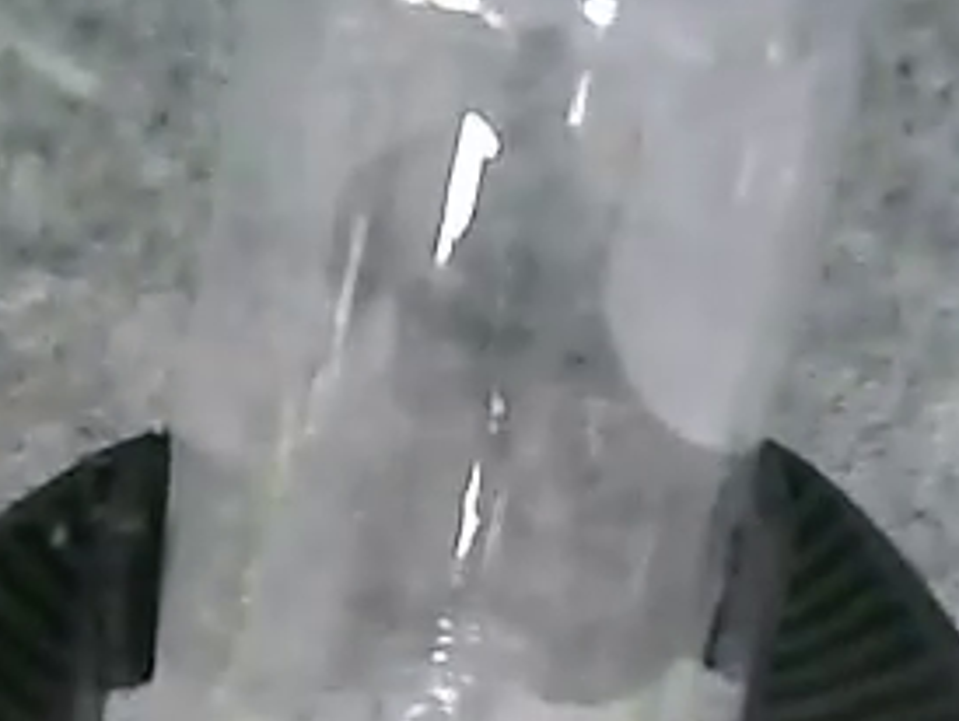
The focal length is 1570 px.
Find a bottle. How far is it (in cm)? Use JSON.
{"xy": [551, 43], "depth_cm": 12.2}
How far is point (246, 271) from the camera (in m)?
0.13
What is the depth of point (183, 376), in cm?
13.3
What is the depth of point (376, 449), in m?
0.13
